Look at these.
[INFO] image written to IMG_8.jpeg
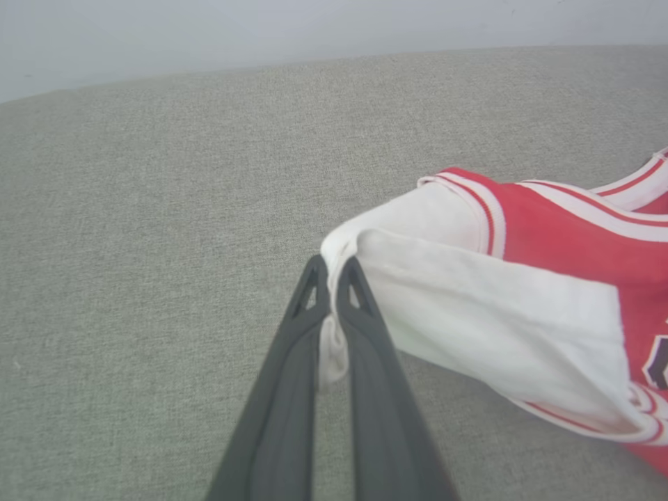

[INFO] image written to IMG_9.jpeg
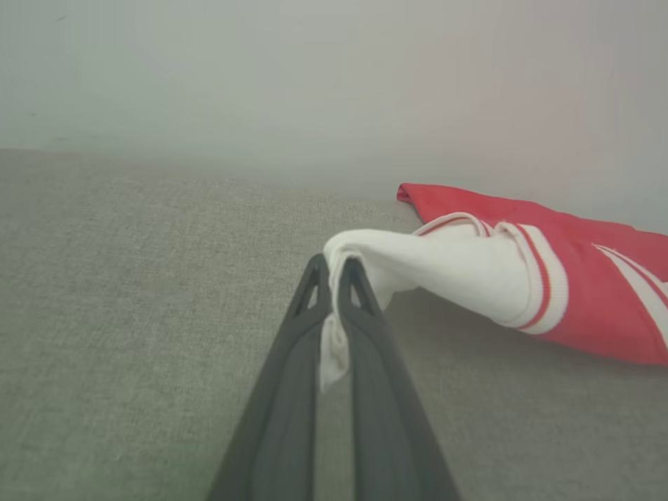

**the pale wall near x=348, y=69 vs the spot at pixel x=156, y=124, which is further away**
The spot at pixel x=156, y=124

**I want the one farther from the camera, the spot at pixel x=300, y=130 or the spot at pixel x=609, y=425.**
The spot at pixel x=300, y=130

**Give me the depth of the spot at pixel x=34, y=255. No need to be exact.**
Approximately 18 cm

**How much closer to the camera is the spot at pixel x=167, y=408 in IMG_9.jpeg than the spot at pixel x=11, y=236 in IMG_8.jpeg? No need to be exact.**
8 cm

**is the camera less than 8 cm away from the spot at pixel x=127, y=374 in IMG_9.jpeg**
No

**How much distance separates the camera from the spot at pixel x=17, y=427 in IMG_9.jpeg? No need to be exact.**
Approximately 13 cm

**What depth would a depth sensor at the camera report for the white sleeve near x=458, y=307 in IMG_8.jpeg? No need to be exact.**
Approximately 10 cm

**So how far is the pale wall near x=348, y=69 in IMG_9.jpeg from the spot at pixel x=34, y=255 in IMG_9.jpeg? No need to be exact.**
Approximately 31 cm

